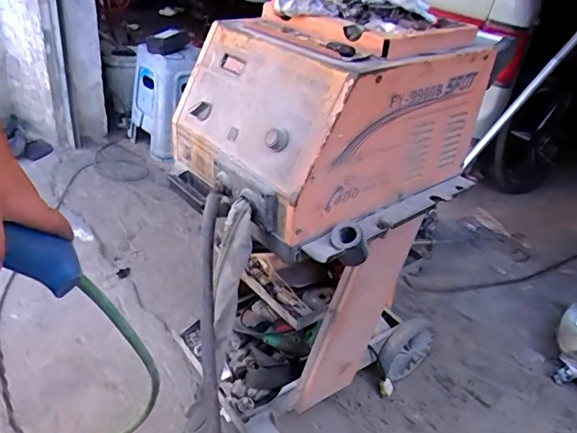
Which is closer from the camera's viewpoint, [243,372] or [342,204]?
[342,204]

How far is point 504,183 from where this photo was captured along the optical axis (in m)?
2.239

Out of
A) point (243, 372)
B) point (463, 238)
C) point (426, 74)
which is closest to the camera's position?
point (426, 74)

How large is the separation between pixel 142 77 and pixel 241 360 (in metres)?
1.675

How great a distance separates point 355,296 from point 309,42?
542 millimetres

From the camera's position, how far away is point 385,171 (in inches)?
36.62

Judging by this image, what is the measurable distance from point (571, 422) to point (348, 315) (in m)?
0.681

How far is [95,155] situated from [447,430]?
1.964 metres

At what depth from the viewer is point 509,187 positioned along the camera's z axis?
2.254m

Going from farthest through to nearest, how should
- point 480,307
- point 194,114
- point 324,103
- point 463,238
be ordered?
point 463,238, point 480,307, point 194,114, point 324,103

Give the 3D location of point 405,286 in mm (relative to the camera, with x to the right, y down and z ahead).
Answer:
(390, 235, 1613)

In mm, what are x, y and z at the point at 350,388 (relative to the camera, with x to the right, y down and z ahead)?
(165, 462, 1294)

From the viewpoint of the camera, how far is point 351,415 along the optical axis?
123.7 cm

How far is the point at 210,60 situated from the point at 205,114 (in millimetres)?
107

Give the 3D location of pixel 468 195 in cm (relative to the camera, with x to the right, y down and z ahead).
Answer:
(78.6, -9.1, 210.7)

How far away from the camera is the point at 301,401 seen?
3.654 feet

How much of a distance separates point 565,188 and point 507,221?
361 mm

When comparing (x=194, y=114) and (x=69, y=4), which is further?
(x=69, y=4)

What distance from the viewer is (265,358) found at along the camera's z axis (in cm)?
117.6

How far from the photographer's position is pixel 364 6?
92.6 cm

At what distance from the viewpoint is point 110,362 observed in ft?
4.313

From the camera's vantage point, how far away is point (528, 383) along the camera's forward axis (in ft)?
4.380

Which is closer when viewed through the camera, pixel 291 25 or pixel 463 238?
pixel 291 25
